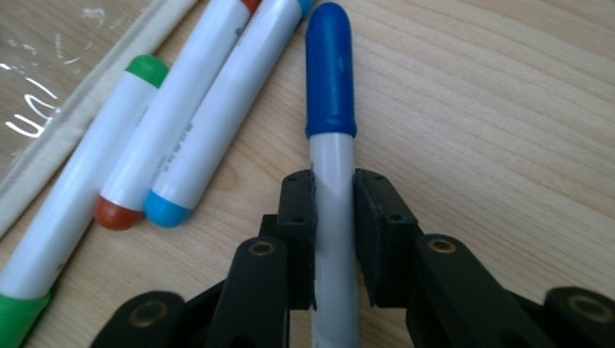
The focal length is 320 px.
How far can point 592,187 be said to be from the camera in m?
0.109

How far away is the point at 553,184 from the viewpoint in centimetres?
11.0

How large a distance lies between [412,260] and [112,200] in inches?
3.66

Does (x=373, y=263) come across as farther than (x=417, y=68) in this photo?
No

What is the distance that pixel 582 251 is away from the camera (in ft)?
0.350

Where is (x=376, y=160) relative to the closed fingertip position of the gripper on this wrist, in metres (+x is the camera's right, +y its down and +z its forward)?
(0.016, -0.011, 0.001)

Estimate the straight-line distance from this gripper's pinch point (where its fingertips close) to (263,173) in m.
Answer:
0.026

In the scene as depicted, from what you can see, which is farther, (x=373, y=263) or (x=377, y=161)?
(x=377, y=161)

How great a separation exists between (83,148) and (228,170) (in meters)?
0.048

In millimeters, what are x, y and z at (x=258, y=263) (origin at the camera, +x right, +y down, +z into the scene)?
(-9, 18, 62)

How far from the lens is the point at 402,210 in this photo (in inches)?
2.79

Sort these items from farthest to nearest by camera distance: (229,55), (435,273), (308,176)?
(229,55) → (308,176) → (435,273)

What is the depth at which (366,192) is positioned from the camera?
0.259 ft

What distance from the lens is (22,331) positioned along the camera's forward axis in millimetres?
103

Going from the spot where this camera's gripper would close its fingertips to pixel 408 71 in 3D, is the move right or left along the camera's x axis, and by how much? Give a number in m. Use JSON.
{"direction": "right", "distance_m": 0.029}

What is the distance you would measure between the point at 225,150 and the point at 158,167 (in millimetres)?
22

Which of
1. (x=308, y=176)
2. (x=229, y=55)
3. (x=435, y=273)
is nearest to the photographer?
(x=435, y=273)

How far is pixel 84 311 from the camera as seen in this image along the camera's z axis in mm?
111

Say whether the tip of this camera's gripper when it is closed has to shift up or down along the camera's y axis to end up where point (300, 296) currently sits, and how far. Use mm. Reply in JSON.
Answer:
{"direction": "down", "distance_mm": 22}

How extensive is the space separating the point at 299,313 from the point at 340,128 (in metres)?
0.065

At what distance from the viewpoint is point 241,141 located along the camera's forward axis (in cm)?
11.6

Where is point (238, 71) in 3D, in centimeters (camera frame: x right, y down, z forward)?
(-2.3, -3.4, 10.5)

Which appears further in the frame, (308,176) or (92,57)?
(92,57)

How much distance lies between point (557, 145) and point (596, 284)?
0.159 ft

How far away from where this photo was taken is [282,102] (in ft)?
0.386

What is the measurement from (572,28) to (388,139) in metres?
0.081

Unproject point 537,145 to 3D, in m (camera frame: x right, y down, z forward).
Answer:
(0.082, -0.010, 0.112)
